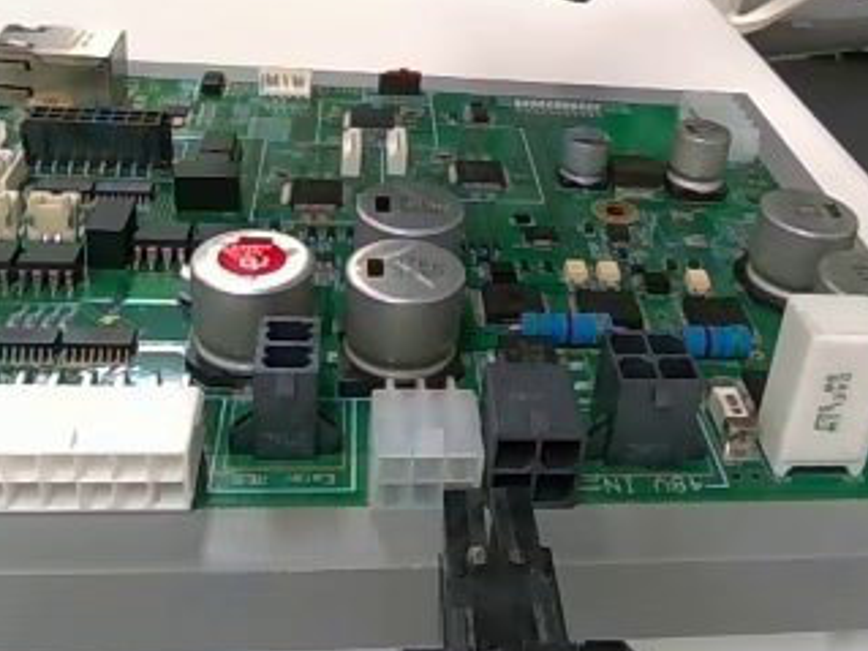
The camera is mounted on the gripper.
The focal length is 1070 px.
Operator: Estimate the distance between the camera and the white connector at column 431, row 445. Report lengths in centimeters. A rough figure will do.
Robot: 14 cm
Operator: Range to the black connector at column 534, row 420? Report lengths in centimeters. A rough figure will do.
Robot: 14 cm
